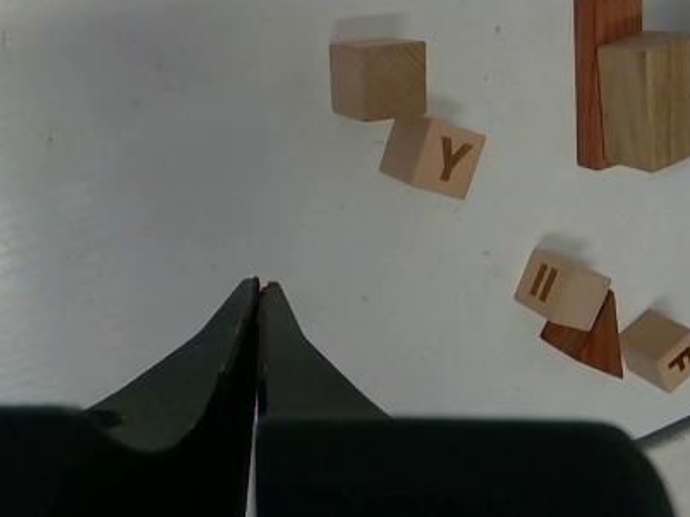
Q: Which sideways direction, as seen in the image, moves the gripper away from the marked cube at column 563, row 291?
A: left
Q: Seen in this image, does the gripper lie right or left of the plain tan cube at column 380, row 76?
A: left
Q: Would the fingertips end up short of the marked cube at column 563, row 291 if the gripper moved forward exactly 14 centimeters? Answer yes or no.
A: no
